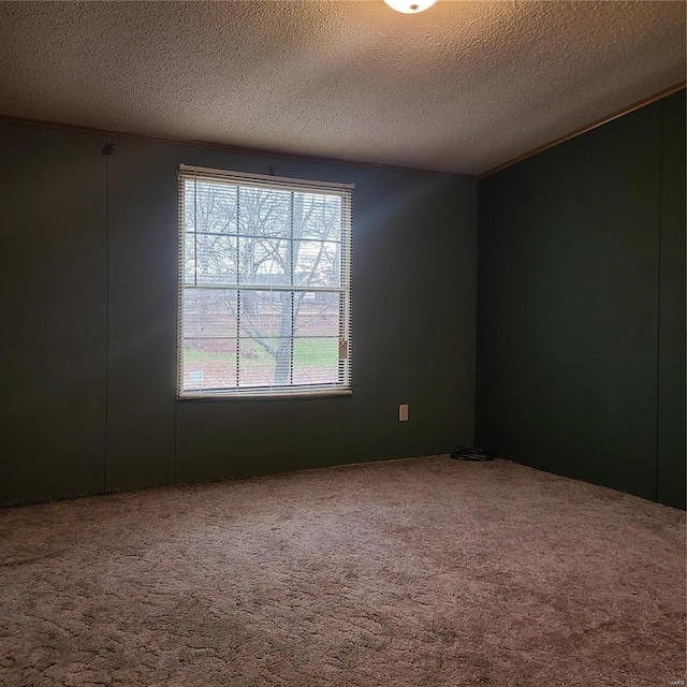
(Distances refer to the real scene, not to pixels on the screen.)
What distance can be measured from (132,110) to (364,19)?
1.51 metres

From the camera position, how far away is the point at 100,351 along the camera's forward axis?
316 cm

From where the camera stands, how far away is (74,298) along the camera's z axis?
10.2 feet

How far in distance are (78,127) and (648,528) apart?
380 centimetres

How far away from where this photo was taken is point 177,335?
131 inches

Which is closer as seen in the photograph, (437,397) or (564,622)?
(564,622)

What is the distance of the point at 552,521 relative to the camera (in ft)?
8.62

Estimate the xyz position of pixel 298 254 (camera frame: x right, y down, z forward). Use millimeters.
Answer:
(-312, -620, 3617)

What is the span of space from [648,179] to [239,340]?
2.63m

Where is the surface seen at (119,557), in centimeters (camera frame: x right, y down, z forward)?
(-95, 91, 220)

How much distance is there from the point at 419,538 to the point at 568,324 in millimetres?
1795

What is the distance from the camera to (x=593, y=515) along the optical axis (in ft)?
8.80

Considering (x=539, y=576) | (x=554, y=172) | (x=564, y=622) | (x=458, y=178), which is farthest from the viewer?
(x=458, y=178)

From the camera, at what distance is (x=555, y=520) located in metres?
2.64

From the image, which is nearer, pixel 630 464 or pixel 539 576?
pixel 539 576

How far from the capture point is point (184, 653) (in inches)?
60.5

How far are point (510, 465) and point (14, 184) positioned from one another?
3.65m

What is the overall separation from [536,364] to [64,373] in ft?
10.0

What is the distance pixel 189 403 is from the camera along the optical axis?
3.38 meters

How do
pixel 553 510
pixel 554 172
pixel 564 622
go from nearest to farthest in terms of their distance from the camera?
pixel 564 622 < pixel 553 510 < pixel 554 172

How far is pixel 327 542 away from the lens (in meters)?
2.38

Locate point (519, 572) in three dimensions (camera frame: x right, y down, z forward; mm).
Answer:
(701, 915, 2064)

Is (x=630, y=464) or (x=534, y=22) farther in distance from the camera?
(x=630, y=464)
